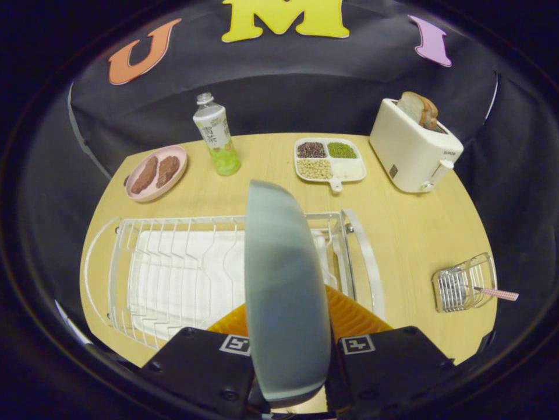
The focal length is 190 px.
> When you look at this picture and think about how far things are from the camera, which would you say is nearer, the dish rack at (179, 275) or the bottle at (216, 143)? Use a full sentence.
Of the dish rack at (179, 275) and the bottle at (216, 143), nearest the camera position is the dish rack.
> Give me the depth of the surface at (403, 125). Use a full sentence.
From the viewpoint of this photo, the surface at (403, 125) is 28.2 cm away.
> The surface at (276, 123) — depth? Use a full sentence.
In camera coordinates, the surface at (276, 123) has a depth of 54.9 cm.
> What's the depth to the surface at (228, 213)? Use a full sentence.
From the viewpoint of this photo, the surface at (228, 213) is 36.9 cm away.
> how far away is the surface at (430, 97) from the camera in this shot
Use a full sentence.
The depth of the surface at (430, 97) is 35.7 cm.
